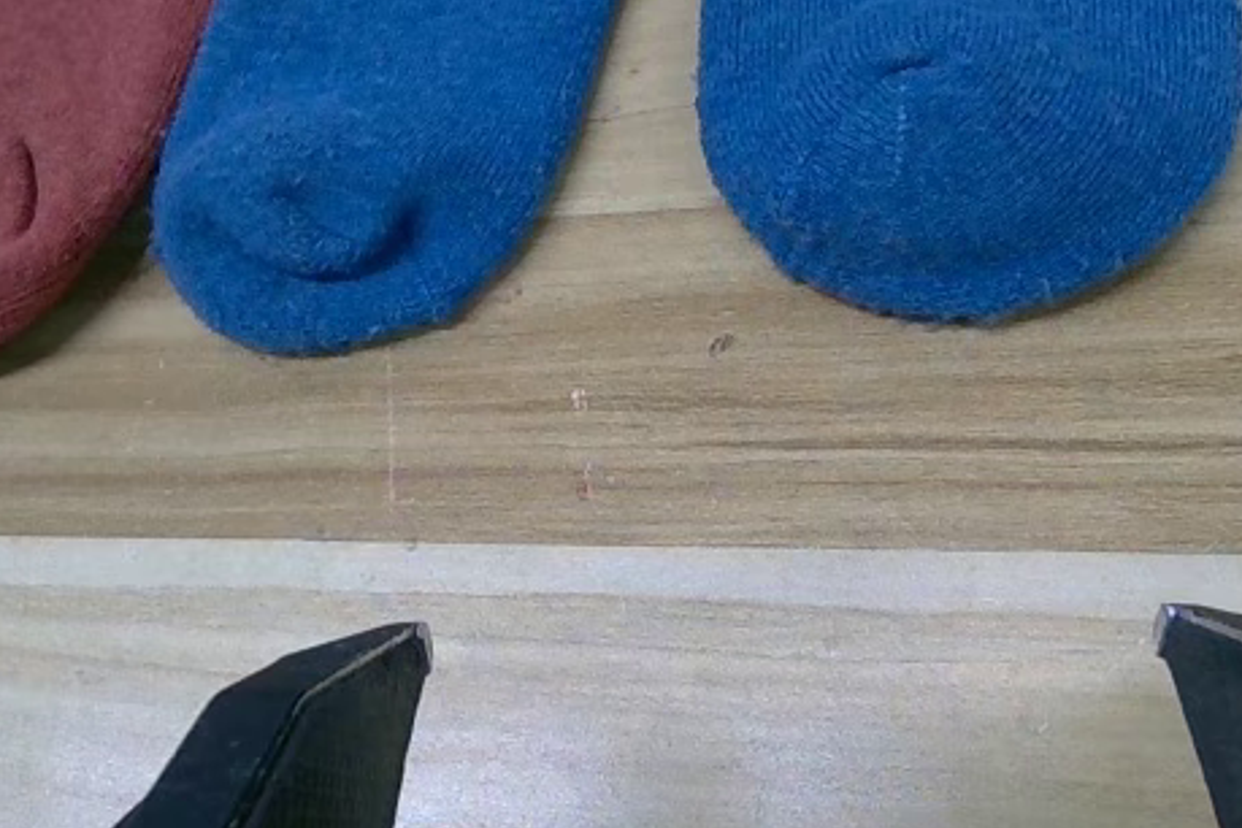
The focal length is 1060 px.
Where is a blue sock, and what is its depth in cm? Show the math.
Position in the image: (972, 93)
Opposite edges: (699, 105), (1240, 105)
Apparent size = 1240 - 699 = 541 px
True size ~ 8.1 cm
Depth = focal length * true size / apparent size = 1060 * 8.1 / 541 = 15.9 cm
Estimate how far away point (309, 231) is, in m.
0.172
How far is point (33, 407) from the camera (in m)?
0.192
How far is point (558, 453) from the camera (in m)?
0.167
